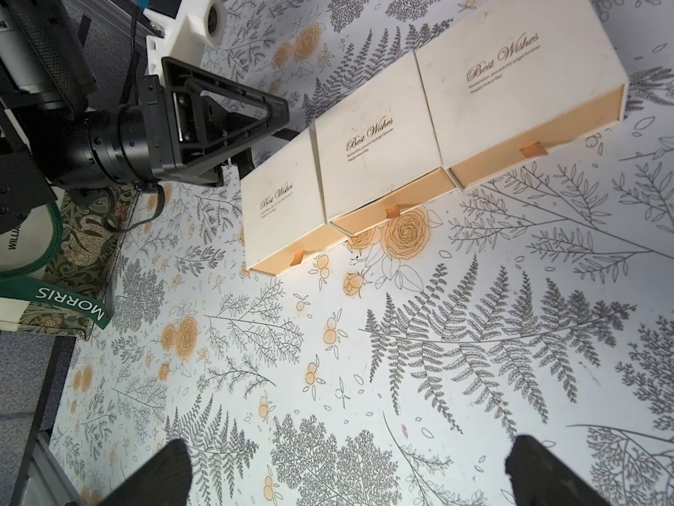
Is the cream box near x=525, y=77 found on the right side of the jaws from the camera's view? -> Yes
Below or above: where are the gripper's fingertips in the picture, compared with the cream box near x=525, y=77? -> Below
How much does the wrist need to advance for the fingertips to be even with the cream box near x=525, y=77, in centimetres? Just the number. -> 14.4
